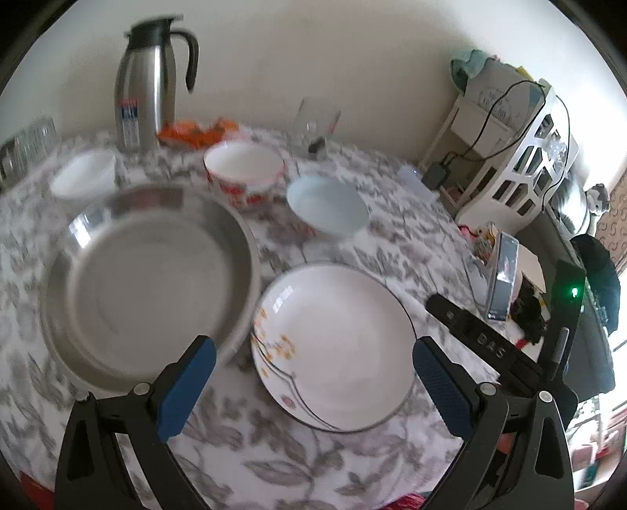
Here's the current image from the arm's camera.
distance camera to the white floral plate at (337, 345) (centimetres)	25.5
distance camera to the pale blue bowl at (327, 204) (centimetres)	34.7
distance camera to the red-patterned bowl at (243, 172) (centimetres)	34.3
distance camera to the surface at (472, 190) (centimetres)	50.4
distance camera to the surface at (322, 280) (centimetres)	28.0
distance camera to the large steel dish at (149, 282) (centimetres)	20.3
